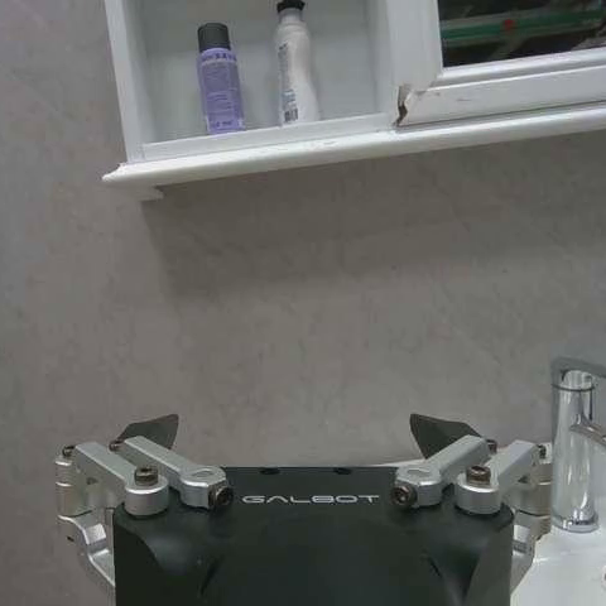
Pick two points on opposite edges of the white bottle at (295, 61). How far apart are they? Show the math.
Actual size ≈ 3.6 cm
Edge pixels: (279, 62), (310, 61)
Size in the image = √((310 - 279)² + (62 - 61)²) = 31 px
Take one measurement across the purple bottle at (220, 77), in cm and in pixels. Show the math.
Actual size ≈ 4.1 cm
Edge pixels: (200, 80), (237, 75)
Size in the image = √((237 - 200)² + (80 - 75)²) = 37 px
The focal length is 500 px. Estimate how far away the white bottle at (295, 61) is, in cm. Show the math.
Depth = focal length · actual size / size in the image = 500 · 3.6 / 31 = 58.1 cm
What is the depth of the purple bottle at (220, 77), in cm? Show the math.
Depth = focal length · actual size / size in the image = 500 · 4.1 / 37 = 55.4 cm
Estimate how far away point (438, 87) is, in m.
0.488
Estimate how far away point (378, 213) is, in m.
0.616
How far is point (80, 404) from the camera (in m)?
0.644
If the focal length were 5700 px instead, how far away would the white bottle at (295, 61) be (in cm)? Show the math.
Depth = focal length · actual size / size in the image = 5700 · 3.6 / 31 = 661.9 cm
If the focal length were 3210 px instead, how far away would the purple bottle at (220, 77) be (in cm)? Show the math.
Depth = focal length · actual size / size in the image = 3210 · 4.1 / 37 = 355.7 cm
